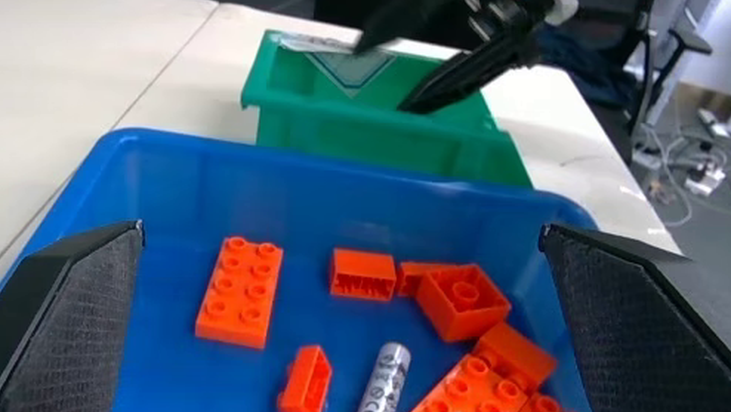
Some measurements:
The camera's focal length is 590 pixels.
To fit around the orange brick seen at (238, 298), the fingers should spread 3.0 centimetres.
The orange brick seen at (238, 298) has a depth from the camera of 26.4 centimetres.
